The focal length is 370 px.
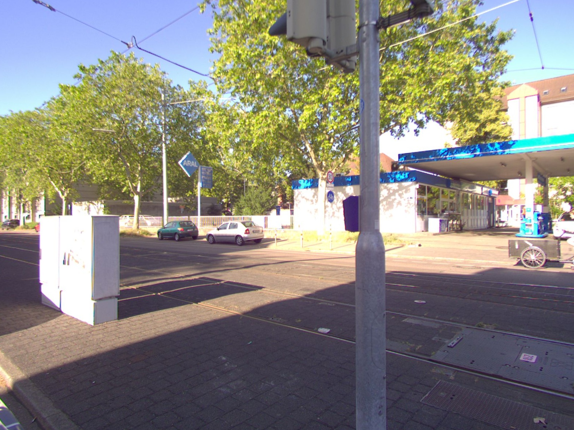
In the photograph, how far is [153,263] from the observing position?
435 inches

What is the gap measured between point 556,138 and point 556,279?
13.5 m

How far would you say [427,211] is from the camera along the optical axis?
2475 cm

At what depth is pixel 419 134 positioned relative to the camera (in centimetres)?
2085

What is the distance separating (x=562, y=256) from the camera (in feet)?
35.2

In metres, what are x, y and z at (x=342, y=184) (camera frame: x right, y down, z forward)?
(3.90, -2.14, 26.19)

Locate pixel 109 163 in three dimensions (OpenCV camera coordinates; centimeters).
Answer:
(-1636, -461, 3290)

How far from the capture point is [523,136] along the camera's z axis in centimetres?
5062

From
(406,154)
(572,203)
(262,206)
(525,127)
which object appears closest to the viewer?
(406,154)

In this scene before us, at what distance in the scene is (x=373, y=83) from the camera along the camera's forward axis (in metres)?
1.87

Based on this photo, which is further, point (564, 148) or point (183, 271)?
point (564, 148)

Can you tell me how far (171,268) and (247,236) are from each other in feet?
36.5

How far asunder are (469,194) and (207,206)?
3705cm

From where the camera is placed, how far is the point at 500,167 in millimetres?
25666

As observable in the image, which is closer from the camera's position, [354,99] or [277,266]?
[354,99]

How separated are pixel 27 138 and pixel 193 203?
67.6 feet

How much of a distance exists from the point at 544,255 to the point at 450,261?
2.95 m

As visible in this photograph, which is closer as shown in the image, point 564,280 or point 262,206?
point 564,280

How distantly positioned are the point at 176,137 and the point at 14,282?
2650cm

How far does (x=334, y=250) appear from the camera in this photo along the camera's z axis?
17.7m

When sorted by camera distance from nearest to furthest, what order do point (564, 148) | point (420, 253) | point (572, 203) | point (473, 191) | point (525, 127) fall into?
point (420, 253), point (564, 148), point (473, 191), point (572, 203), point (525, 127)

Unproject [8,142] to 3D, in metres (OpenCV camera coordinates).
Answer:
(-30.29, -7.64, 38.37)

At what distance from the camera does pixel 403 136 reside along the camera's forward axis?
2058 centimetres
